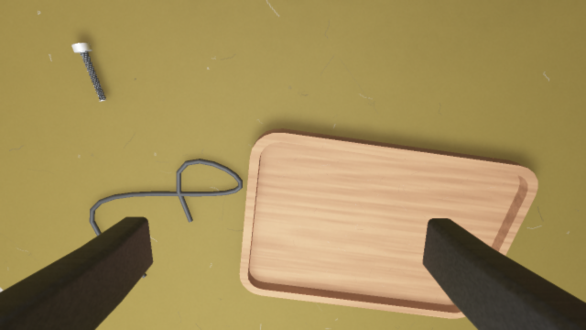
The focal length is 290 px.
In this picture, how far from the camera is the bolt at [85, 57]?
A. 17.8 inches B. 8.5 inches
B
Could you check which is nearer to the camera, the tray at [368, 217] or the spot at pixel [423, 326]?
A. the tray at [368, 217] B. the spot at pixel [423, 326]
A
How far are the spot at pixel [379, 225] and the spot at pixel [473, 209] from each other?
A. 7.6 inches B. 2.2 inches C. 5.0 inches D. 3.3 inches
D
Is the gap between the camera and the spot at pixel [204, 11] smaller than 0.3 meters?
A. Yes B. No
A
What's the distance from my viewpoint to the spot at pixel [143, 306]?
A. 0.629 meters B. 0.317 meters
B
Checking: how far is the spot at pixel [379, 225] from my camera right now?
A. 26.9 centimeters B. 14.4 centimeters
A
